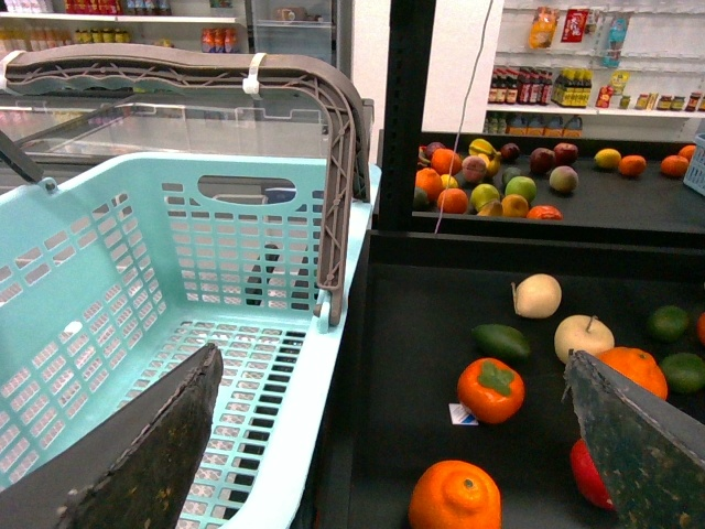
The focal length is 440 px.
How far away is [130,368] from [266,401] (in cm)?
14.8

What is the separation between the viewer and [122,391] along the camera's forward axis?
1.389 ft

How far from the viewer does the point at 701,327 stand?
0.75m

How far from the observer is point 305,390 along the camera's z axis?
0.19 metres

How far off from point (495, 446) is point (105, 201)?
21.03 inches

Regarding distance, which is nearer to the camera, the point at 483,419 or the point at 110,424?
the point at 110,424

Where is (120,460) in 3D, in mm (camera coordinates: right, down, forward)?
(-34, 28, 64)

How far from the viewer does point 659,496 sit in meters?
0.07

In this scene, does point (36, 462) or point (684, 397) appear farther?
point (684, 397)

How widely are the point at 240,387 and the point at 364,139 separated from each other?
0.954 ft

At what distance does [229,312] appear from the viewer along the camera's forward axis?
0.52 meters

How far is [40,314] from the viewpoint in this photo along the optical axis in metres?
0.35

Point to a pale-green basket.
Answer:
[165,287]

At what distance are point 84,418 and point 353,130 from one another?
35.7cm

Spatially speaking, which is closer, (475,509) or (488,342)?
(475,509)

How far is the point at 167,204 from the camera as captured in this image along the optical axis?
1.545ft

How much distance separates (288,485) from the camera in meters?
0.16

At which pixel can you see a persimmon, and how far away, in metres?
[490, 389], 0.574 metres

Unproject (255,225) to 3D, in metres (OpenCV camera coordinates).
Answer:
(-0.104, -0.047, 0.468)
